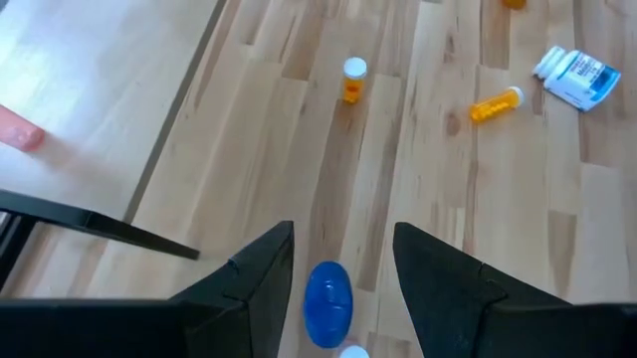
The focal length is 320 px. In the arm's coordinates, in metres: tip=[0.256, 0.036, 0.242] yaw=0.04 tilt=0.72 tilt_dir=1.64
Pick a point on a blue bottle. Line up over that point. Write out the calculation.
Blue bottle: pixel (328, 304)
Going straight down, the gripper lands at: (340, 278)
Gap right in the picture ~ -0.010 m
Gap up in the picture ~ -0.021 m
Picture right, in the arm's axes = (cos(yaw), sin(yaw)) = (cos(0.04), sin(0.04)) = (0.999, 0.040)
Picture up, in the arm's axes = (-sin(yaw), cos(yaw)) = (-0.040, 0.999)
Move = gap right * picture right + gap up * picture up = -0.010 * (0.999, 0.040) + (-0.021) * (-0.040, 0.999) = (-0.009, -0.021) m
Target = tip + move = (0.256, 0.036) + (-0.009, -0.021) = (0.247, 0.015) m
Distance to move = sqrt((-0.009)**2 + (-0.021)**2) = 0.023 m
Lined up to begin with (within 0.02 m)? 0.023 >= 0.02, so no
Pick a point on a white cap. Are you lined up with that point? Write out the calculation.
White cap: pixel (354, 68)
Going straight down, the gripper lands at: (340, 278)
Gap right in the picture ~ 0.023 m
Gap up in the picture ~ 0.233 m
Picture right, in the arm's axes = (cos(yaw), sin(yaw)) = (cos(0.04), sin(0.04)) = (0.999, 0.040)
Picture up, in the arm's axes = (-sin(yaw), cos(yaw)) = (-0.040, 0.999)
Move = gap right * picture right + gap up * picture up = 0.023 * (0.999, 0.040) + 0.233 * (-0.040, 0.999) = (0.014, 0.234) m
Target = tip + move = (0.256, 0.036) + (0.014, 0.234) = (0.270, 0.270) m
Distance to move = sqrt(0.014**2 + 0.234**2) = 0.234 m
Lined up (within 0.02 m)? 0.234 >= 0.02, so no
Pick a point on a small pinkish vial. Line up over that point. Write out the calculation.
Small pinkish vial: pixel (21, 133)
Going straight down, the gripper lands at: (340, 278)
Gap right in the picture ~ -0.237 m
Gap up in the picture ~ 0.100 m
Picture right, in the arm's axes = (cos(yaw), sin(yaw)) = (cos(0.04), sin(0.04)) = (0.999, 0.040)
Picture up, in the arm's axes = (-sin(yaw), cos(yaw)) = (-0.040, 0.999)
Move = gap right * picture right + gap up * picture up = -0.237 * (0.999, 0.040) + 0.100 * (-0.040, 0.999) = (-0.241, 0.090) m
Target = tip + move = (0.256, 0.036) + (-0.241, 0.090) = (0.015, 0.126) m
Distance to move = sqrt((-0.241)**2 + 0.090**2) = 0.257 m
Lined up to begin with (within 0.02 m)? 0.257 >= 0.02, so no
